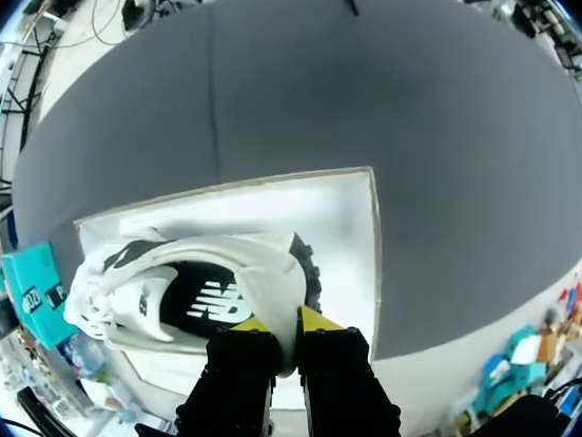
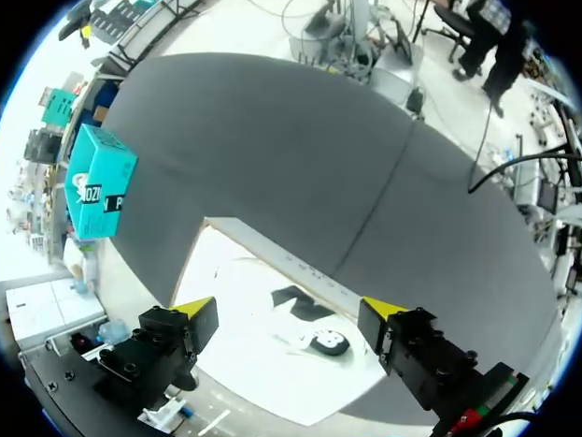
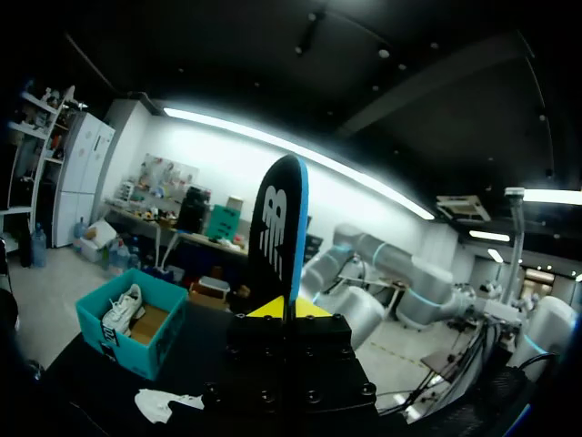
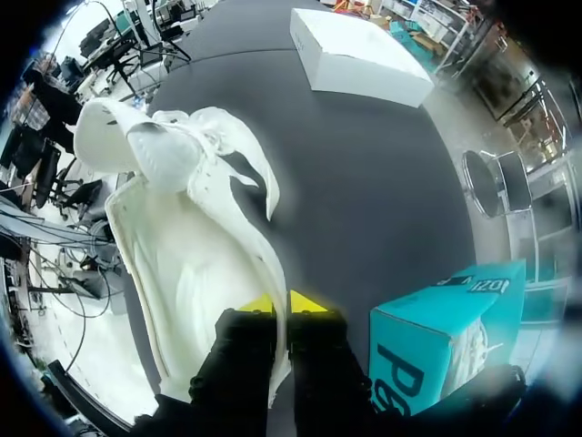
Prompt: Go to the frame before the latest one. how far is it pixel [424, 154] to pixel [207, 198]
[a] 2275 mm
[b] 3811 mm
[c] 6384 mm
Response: [b]

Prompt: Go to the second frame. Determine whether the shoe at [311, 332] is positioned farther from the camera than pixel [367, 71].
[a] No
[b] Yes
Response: [a]

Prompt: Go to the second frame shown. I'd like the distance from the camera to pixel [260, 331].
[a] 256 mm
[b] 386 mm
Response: [a]

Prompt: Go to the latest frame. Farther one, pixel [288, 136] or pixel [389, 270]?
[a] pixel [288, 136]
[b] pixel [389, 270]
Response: [a]

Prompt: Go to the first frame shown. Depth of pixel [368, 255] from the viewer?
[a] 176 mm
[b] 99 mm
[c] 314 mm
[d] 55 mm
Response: [a]

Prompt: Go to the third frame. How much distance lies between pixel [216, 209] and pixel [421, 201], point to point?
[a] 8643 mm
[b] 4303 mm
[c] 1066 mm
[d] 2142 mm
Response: [b]

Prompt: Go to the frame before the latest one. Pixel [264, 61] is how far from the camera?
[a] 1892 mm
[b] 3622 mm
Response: [a]

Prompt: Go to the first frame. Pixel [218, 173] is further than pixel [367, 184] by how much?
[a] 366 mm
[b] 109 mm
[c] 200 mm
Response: [b]

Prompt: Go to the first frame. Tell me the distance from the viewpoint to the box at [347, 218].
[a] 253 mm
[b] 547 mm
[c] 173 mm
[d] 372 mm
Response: [c]

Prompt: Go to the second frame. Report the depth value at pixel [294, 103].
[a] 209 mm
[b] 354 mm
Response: [b]

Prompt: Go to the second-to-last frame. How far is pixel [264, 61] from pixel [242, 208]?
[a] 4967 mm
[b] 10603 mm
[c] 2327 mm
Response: [c]

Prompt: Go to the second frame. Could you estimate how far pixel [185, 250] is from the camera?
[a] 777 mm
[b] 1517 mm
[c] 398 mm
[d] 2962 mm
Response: [c]

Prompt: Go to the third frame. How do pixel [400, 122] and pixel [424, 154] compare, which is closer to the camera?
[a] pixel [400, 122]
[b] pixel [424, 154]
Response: [a]

